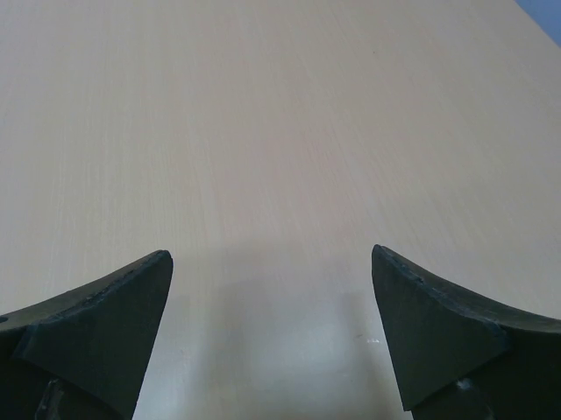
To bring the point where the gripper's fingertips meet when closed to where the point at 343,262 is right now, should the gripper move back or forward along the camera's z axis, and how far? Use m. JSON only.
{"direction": "forward", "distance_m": 0.044}

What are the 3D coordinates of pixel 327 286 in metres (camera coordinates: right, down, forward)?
(0.024, 0.040, 0.187)

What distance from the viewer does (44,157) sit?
0.241 m

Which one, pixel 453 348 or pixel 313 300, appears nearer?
pixel 453 348

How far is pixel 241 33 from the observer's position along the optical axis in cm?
29.8

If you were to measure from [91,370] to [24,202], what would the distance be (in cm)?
18.6

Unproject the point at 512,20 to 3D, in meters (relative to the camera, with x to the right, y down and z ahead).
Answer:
(0.194, -0.162, 0.288)

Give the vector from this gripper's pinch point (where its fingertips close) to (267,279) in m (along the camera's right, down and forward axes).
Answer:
(-0.003, 0.018, 0.041)

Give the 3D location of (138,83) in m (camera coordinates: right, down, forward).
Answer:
(-0.114, -0.103, 0.273)

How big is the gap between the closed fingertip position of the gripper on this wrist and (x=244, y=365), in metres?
0.061

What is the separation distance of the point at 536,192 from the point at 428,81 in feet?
0.360

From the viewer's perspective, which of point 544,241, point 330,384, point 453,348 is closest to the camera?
point 453,348

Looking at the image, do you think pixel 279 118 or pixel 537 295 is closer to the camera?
pixel 537 295

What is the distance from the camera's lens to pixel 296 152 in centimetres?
23.2

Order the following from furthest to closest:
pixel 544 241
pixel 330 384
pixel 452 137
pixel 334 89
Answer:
pixel 334 89, pixel 452 137, pixel 544 241, pixel 330 384

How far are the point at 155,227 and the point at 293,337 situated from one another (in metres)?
0.104

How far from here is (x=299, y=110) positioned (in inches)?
9.87

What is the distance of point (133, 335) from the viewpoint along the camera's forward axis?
0.365 ft

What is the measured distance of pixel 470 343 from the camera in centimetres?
7.1

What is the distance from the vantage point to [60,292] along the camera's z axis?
0.192 metres

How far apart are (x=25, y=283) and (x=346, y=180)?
0.198m

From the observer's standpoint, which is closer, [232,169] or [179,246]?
[179,246]

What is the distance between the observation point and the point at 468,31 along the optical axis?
0.285 m

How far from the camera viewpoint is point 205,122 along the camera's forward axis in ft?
0.818

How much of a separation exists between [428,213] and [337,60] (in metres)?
0.146

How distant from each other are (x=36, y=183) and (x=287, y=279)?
0.598 ft

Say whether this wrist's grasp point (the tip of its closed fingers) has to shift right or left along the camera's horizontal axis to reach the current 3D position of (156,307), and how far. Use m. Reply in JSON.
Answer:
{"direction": "left", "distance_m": 0.043}
